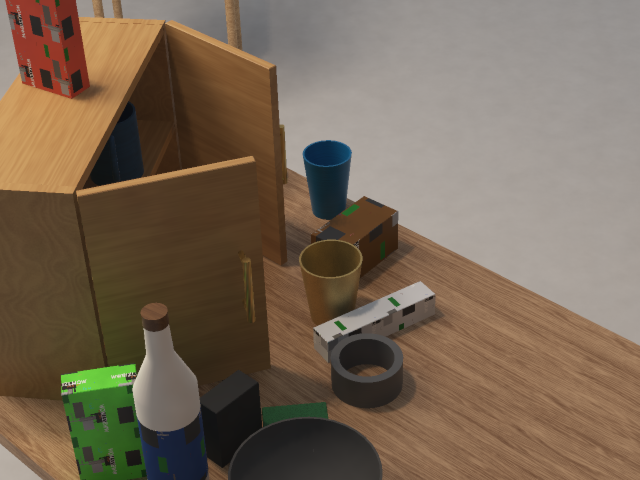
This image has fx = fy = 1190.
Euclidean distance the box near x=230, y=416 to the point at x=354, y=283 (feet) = 1
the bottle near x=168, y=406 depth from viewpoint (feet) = 4
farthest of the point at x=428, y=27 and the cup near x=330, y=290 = point at x=428, y=27
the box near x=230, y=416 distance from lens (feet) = 5
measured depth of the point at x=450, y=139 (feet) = 12
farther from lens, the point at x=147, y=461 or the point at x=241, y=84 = point at x=241, y=84
